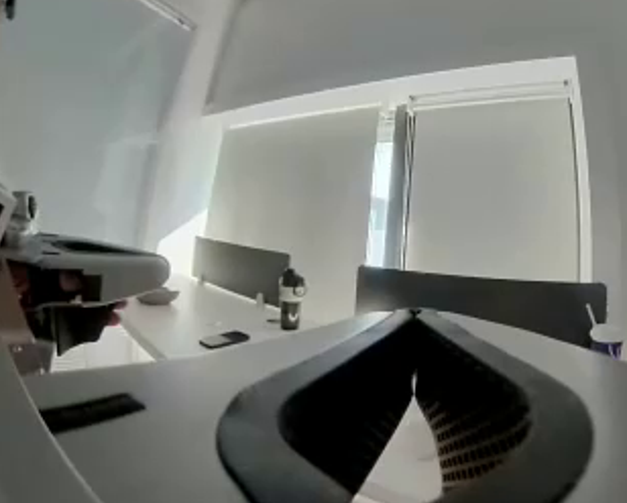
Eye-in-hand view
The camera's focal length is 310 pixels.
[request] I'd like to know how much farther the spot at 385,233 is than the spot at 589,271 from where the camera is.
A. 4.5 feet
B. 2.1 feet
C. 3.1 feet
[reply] B
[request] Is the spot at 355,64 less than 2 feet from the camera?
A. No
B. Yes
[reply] A
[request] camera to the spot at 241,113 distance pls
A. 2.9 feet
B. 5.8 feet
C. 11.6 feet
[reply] B
